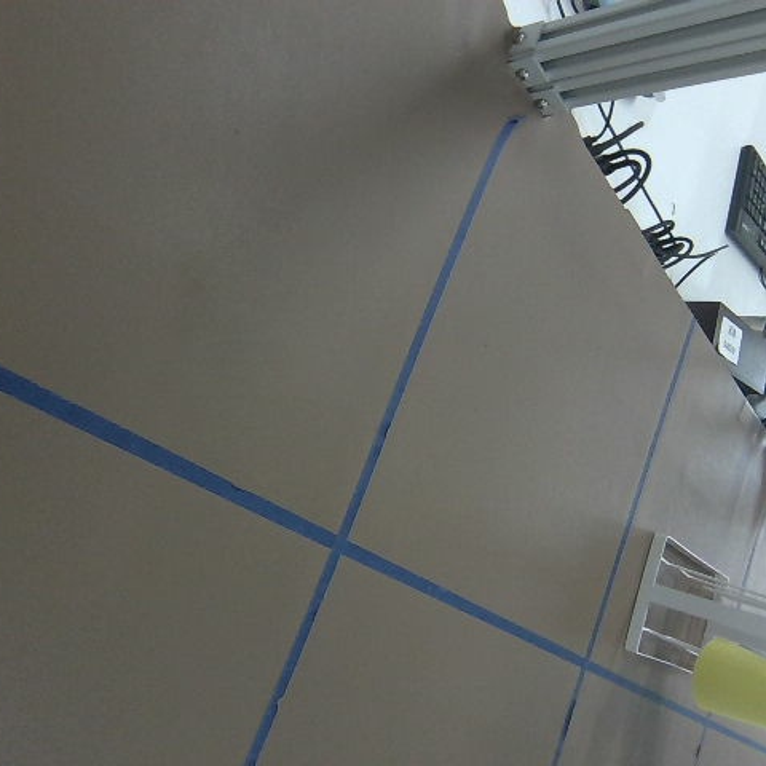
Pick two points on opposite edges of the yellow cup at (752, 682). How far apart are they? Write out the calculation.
Real size ≈ 6.7 cm
Edge pixels: (740, 720), (762, 656)
Size in pixels = √((762 − 740)² + (720 − 656)²) = 68 px
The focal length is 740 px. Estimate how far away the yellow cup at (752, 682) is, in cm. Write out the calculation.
Distance = focal length × real size / size in pixels = 740 × 6.7 / 68 = 72.9 cm
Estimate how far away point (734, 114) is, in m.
1.126
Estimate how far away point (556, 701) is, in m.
0.705
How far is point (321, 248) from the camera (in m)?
0.451
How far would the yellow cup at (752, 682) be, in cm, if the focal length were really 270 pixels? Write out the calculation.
Distance = focal length × real size / size in pixels = 270 × 6.7 / 68 = 26.6 cm
